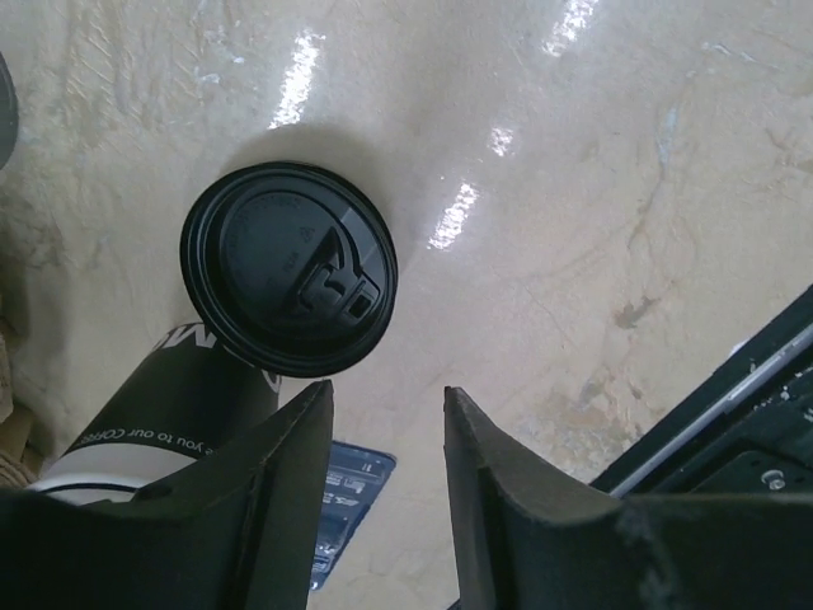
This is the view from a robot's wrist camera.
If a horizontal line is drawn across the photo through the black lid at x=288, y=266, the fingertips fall below it.
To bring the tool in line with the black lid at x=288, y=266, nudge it left.
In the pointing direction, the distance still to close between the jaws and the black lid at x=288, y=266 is 8.0 cm.
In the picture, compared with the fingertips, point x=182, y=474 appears lower.
